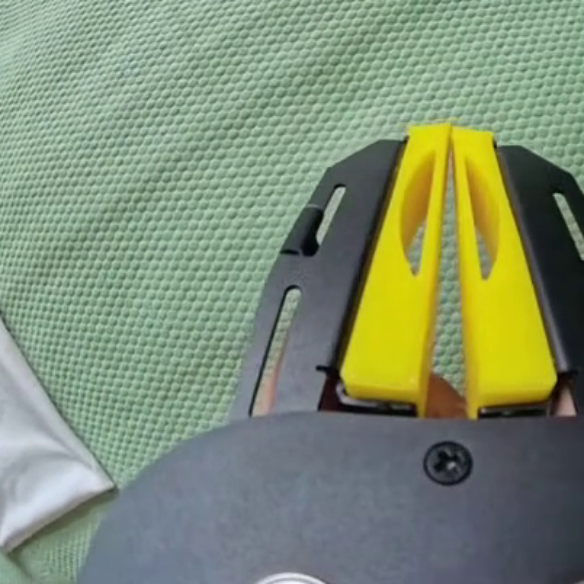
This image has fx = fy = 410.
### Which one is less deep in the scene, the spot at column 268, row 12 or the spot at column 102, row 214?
the spot at column 268, row 12

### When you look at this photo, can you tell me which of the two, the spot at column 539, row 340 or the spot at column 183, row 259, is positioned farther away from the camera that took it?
the spot at column 183, row 259

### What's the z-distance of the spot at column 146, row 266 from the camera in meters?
0.27 metres

